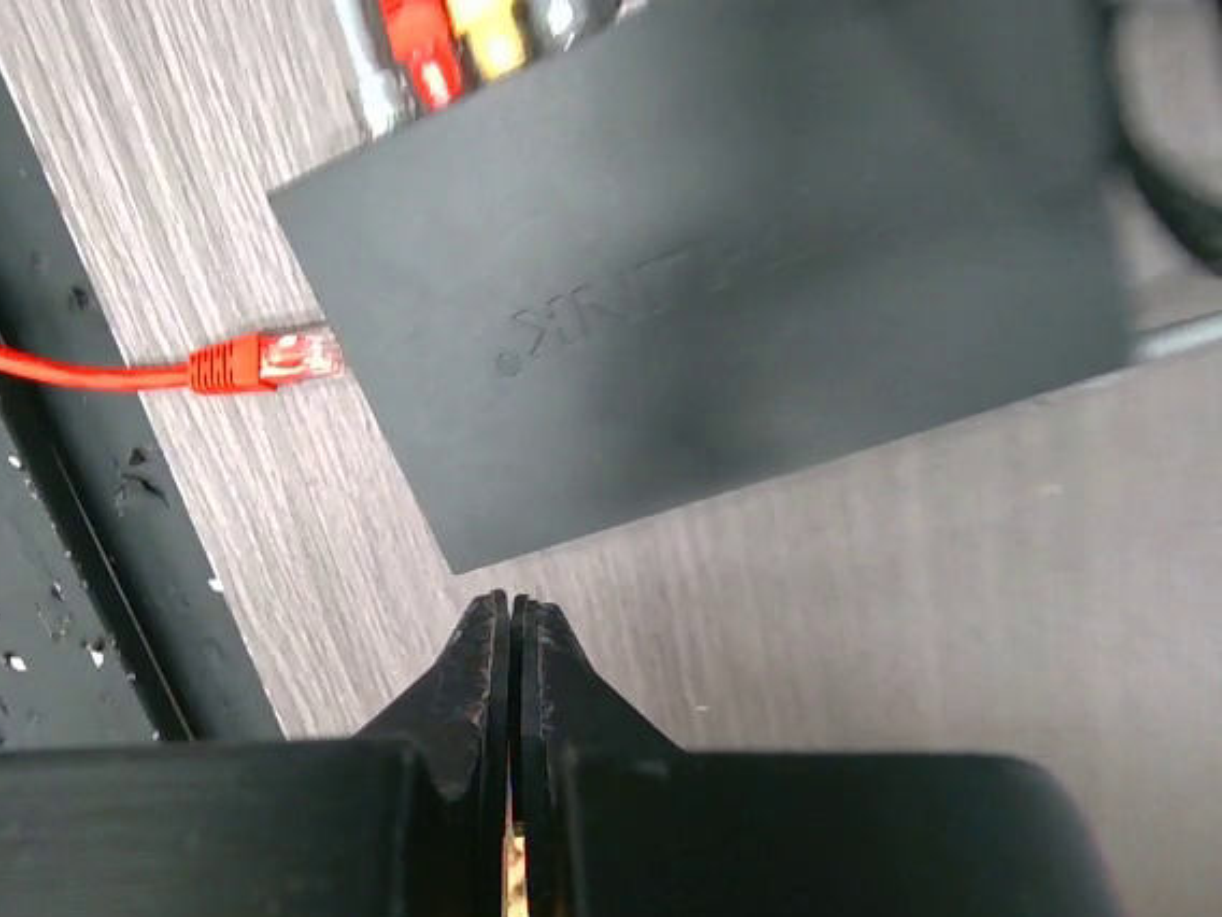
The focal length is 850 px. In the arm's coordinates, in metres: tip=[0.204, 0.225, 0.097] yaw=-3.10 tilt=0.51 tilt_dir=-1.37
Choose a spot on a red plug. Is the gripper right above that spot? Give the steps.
Red plug: pixel (416, 54)
Spot straight below the gripper: (546, 502)
Offset right in the image ≈ -0.029 m
Offset up in the image ≈ 0.096 m
Image right, in the arm's axes = (cos(yaw), sin(yaw)) = (cos(-3.10), sin(-3.10)) = (-0.999, -0.042)
Image up, in the arm's axes = (-sin(yaw), cos(yaw)) = (0.042, -0.999)
Move = offset right · image right + offset up · image up = -0.029 · (-0.999, -0.042) + 0.096 · (0.042, -0.999) = (0.033, -0.095) m
Target = tip + move = (0.204, 0.225) + (0.033, -0.095) = (0.237, 0.130) m
Distance to move = √(0.033² + (-0.095)²) = 0.101 m
Lined up (within 0.02 m)? 0.101 ≥ 0.02, so no
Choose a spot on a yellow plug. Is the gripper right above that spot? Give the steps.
Yellow plug: pixel (498, 59)
Spot straight below the gripper: (546, 502)
Offset right in the image ≈ -0.012 m
Offset up in the image ≈ 0.096 m
Image right, in the arm's axes = (cos(yaw), sin(yaw)) = (cos(-3.10), sin(-3.10)) = (-0.999, -0.042)
Image up, in the arm's axes = (-sin(yaw), cos(yaw)) = (0.042, -0.999)
Move = offset right · image right + offset up · image up = -0.012 · (-0.999, -0.042) + 0.096 · (0.042, -0.999) = (0.016, -0.095) m
Target = tip + move = (0.204, 0.225) + (0.016, -0.095) = (0.220, 0.130) m
Distance to move = √(0.016² + (-0.095)²) = 0.096 m
Lined up (within 0.02 m)? 0.096 ≥ 0.02, so no
